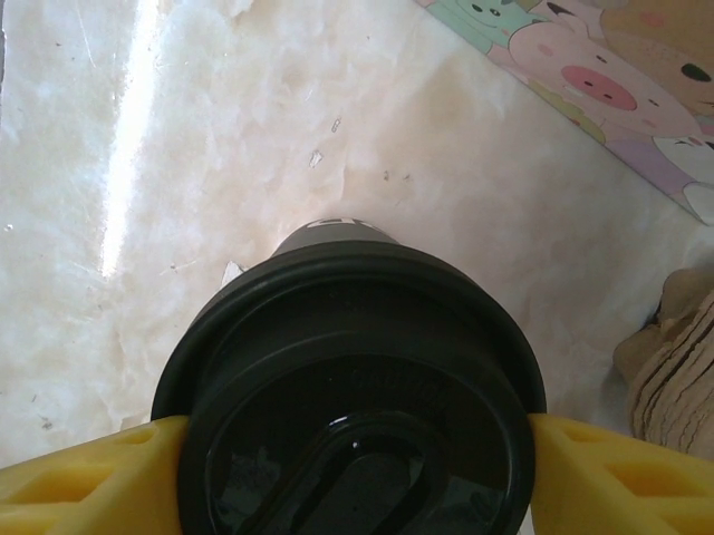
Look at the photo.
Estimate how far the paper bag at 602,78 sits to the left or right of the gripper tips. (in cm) Right: 7.8 cm
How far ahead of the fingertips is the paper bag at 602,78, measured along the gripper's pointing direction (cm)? Approximately 8.3 cm
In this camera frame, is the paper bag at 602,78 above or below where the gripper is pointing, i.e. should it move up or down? Up
